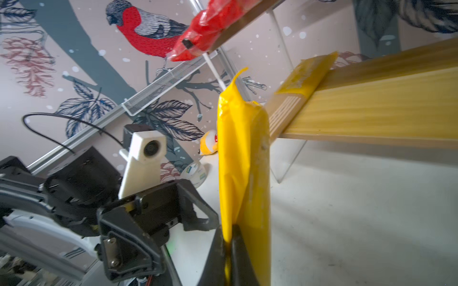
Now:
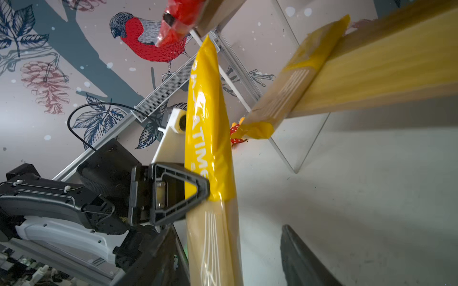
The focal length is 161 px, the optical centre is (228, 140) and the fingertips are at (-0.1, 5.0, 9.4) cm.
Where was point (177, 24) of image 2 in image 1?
[193, 48]
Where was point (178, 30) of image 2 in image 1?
[193, 53]
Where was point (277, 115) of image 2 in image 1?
[271, 136]
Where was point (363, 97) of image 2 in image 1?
[342, 135]
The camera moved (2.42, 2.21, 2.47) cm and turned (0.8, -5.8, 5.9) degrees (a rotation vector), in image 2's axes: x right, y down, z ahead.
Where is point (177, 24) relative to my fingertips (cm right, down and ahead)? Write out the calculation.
In image 1: (193, 48)
Lens distortion: small
Without the rotation = (193, 48) rotated by (-0.8, 5.8, -5.9) degrees = (201, 56)
Disparity in y = 56 - 24 = 32 px
Pixels from centre = 56 - 140 = -84 px
Depth = (focal length * move down - pixels from centre * move ahead) / disparity = (161 * 2.21 - (-84) * 2.47) / 32 = (355.81 - (-207.48)) / 32 = 563.29 / 32 = 17.6 cm
Right of the camera ~ -5.6 cm
Down from the camera ~ -11.9 cm
From the fingertips = (right, down, depth) - fingertips = (-5.6, -11.9, 17.6) - (-0.1, 5.0, 9.4) = (-5.5, -16.9, 8.2) cm
Is that point where the fingertips would close? no
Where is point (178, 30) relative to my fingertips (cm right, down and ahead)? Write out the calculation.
In image 1: (193, 53)
Lens distortion: small
Without the rotation = (193, 53) rotated by (-0.8, 5.8, -5.9) degrees = (202, 61)
Disparity in y = 61 - 30 = 31 px
Pixels from centre = 61 - 140 = -79 px
Depth = (focal length * move down - pixels from centre * move ahead) / disparity = (161 * 2.21 - (-79) * 2.47) / 31 = (355.81 - (-195.13)) / 31 = 550.94 / 31 = 17.8 cm
Right of the camera ~ -5.5 cm
Down from the camera ~ -11.4 cm
From the fingertips = (right, down, depth) - fingertips = (-5.5, -11.4, 17.8) - (-0.1, 5.0, 9.4) = (-5.4, -16.4, 8.4) cm
Is that point where the fingertips would close? no
